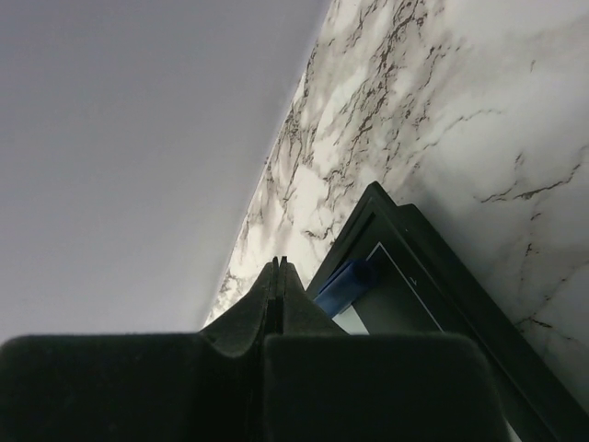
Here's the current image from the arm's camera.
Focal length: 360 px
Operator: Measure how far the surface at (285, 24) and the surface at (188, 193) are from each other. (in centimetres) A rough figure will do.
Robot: It's about 13 centimetres.
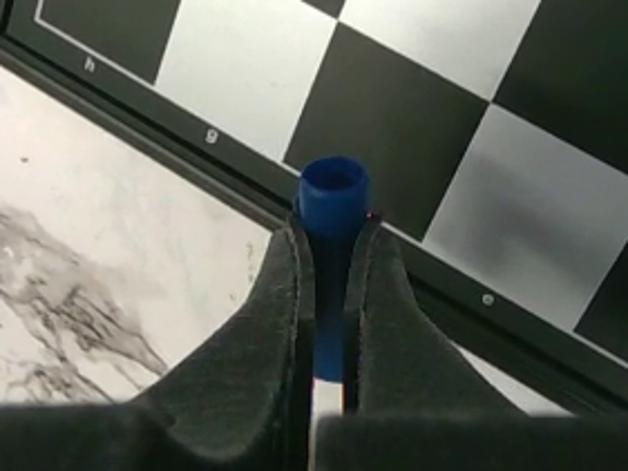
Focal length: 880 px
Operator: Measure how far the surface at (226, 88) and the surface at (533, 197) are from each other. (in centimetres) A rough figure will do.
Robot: It's about 7 centimetres.
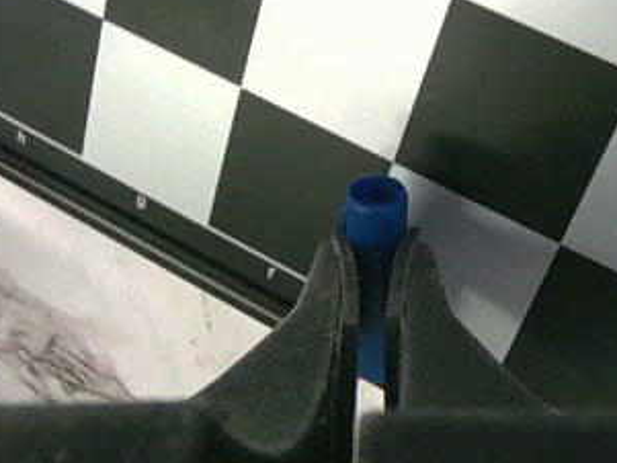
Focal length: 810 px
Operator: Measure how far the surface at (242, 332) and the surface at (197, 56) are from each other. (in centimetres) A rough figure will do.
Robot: It's about 8 centimetres.
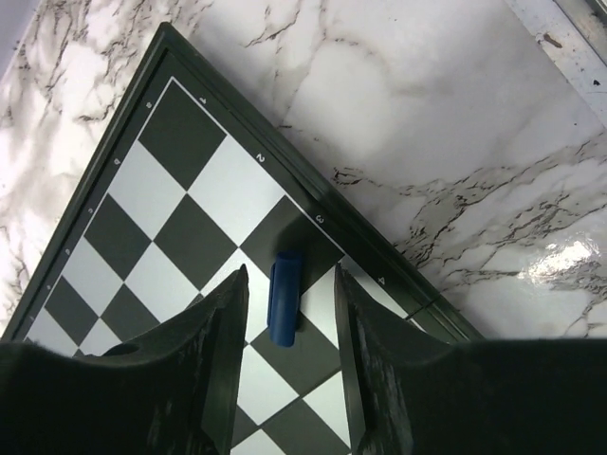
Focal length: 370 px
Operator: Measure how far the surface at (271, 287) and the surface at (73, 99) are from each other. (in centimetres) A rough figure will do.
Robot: It's about 16 centimetres.
